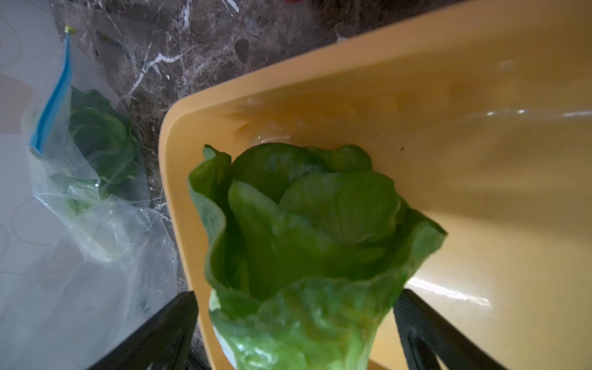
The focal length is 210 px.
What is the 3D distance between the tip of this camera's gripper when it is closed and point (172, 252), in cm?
35.3

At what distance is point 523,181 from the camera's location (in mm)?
96

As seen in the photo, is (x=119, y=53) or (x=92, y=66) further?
(x=92, y=66)

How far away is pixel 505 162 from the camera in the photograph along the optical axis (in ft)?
0.32

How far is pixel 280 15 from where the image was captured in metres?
0.14

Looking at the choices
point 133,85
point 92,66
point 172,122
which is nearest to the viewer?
point 172,122

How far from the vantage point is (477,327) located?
0.407 ft

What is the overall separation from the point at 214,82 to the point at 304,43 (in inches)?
3.94

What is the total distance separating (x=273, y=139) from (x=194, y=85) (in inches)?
4.54

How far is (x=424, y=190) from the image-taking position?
0.393ft

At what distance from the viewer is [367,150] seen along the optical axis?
0.13m

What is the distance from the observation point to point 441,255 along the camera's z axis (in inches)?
4.88

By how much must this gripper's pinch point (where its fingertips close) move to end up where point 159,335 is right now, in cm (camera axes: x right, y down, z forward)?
(-4.7, -0.2, -2.5)

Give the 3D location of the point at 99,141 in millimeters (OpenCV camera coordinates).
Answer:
(-252, -50, 267)

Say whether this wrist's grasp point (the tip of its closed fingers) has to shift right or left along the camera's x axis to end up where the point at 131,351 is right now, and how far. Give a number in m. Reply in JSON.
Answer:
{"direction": "left", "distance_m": 0.049}

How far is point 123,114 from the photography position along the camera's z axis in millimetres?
311

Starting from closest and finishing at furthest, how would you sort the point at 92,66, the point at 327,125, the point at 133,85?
1. the point at 327,125
2. the point at 133,85
3. the point at 92,66

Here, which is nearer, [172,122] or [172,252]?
[172,122]

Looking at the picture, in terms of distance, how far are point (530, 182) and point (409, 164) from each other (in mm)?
50

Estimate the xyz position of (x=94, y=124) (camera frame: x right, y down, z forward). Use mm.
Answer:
(-262, -72, 269)

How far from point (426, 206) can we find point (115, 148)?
0.37m

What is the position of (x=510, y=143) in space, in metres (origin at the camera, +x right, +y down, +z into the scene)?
(0.100, -0.017, 0.096)

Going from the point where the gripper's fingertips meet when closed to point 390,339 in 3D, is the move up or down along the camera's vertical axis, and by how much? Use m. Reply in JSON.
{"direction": "down", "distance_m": 0.061}

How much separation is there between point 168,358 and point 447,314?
6.10 inches

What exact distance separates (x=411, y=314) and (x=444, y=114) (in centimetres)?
9.0

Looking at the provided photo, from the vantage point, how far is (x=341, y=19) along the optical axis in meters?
0.12
